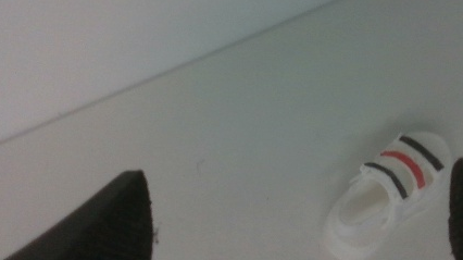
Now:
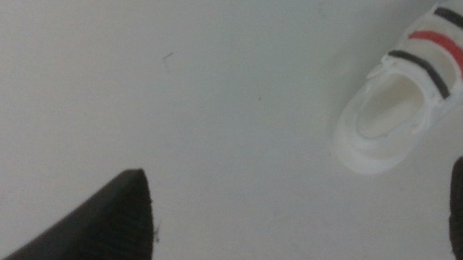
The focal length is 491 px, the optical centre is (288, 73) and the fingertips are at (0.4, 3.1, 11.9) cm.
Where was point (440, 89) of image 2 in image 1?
[400, 191]
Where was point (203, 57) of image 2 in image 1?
[227, 164]
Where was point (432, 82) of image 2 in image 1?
[394, 185]
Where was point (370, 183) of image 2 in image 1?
out of view
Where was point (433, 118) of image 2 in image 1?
[396, 215]
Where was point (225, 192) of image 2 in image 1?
out of view
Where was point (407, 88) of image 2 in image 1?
[378, 193]
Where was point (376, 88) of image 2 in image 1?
[356, 191]
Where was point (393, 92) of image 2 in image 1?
[369, 196]
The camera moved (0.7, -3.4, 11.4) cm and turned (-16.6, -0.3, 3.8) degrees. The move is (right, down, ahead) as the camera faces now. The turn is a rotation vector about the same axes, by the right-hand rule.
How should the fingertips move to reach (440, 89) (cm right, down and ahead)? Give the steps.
Match in image 1: (400, 191)
Lens distortion: small
With the camera's turn undone = (400, 191) rotated by (16.6, 0.3, -3.8) degrees = (403, 39)
Parallax in y = 39 - 89 = -50 px
Pixels from centre = 39 - 73 = -34 px
Depth = (focal length * move down - pixels from centre * move ahead) / parallax = (491 * (-3.4) - (-34) * 11.4) / (-50) = (-1669.4 - (-387.6)) / (-50) = -1281.8 / (-50) = 25.6 cm
Right of the camera = (x - centre x) * depth / focal length = (440 - 288) * 25.6 / 491 = 7.9 cm
Down from the camera = (y - centre y) * depth / focal length = (89 - 73) * 25.6 / 491 = 0.8 cm
From the fingertips = (right, down, depth) - fingertips = (7.9, 0.8, 25.6) - (0.4, 3.1, 11.9) = (7.5, -2.3, 13.7) cm
Between the fingers? no
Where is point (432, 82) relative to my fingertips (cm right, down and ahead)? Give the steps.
Match in image 1: (394, 185)
Lens distortion: small
With the camera's turn undone = (394, 185) rotated by (16.6, 0.3, -3.8) degrees = (397, 34)
Parallax in y = 34 - 82 = -48 px
Pixels from centre = 34 - 73 = -39 px
Depth = (focal length * move down - pixels from centre * move ahead) / parallax = (491 * (-3.4) - (-39) * 11.4) / (-48) = (-1669.4 - (-444.6)) / (-48) = -1224.8 / (-48) = 25.5 cm
Right of the camera = (x - centre x) * depth / focal length = (432 - 288) * 25.5 / 491 = 7.5 cm
Down from the camera = (y - centre y) * depth / focal length = (82 - 73) * 25.5 / 491 = 0.5 cm
From the fingertips = (right, down, depth) - fingertips = (7.5, 0.5, 25.5) - (0.4, 3.1, 11.9) = (7.1, -2.6, 13.6) cm
Between the fingers? no
